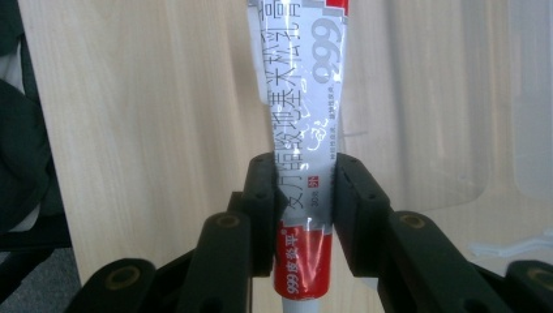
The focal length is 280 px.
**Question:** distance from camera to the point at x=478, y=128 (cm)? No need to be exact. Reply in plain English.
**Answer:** From the lens, the point at x=478, y=128 is about 27 centimetres away.

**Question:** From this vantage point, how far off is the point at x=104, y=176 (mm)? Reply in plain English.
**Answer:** In this image, the depth of the point at x=104, y=176 is roughly 240 millimetres.

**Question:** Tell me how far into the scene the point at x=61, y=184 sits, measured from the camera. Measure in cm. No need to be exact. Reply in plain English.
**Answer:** The range from the camera to the point at x=61, y=184 is 24 centimetres.

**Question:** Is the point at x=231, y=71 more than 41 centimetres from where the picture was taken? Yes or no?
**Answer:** No.

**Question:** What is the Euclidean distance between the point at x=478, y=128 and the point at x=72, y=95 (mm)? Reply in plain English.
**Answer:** The distance separating the point at x=478, y=128 and the point at x=72, y=95 is roughly 367 millimetres.

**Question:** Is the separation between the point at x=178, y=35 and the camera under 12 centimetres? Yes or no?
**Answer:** No.

